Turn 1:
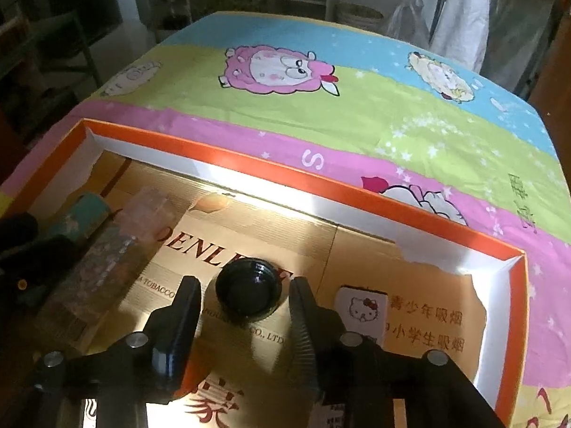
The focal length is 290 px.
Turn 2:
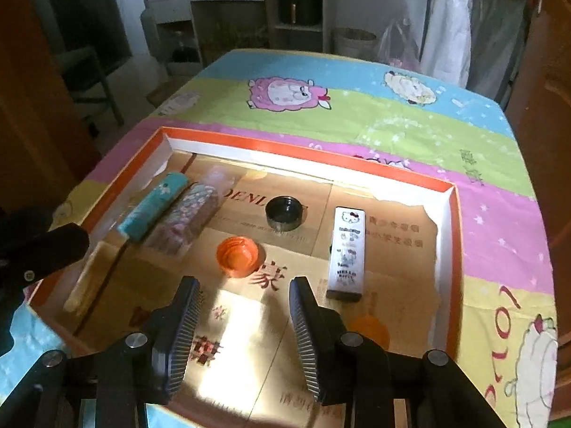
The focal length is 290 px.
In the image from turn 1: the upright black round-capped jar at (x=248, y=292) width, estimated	31 mm
